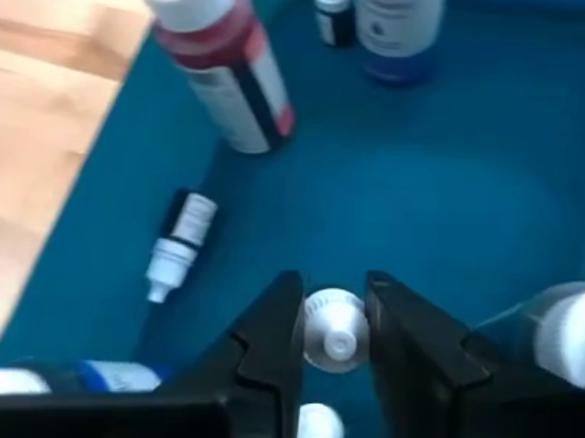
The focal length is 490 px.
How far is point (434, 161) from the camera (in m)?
0.21
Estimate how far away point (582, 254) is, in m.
0.19
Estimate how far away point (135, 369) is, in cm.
17.1
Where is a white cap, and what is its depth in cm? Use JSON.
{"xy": [318, 423], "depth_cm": 15.0}
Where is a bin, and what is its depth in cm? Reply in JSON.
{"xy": [518, 176], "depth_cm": 20.5}
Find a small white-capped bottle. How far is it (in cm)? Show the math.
Location: (335, 326)
Edges: (336, 288), (336, 372)
Size in pixels = 372 - 288 = 84 px
Real size: about 1.8 cm
Distance from the camera = focal length * real size / size in pixels = 490 * 1.8 / 84 = 10.5 cm
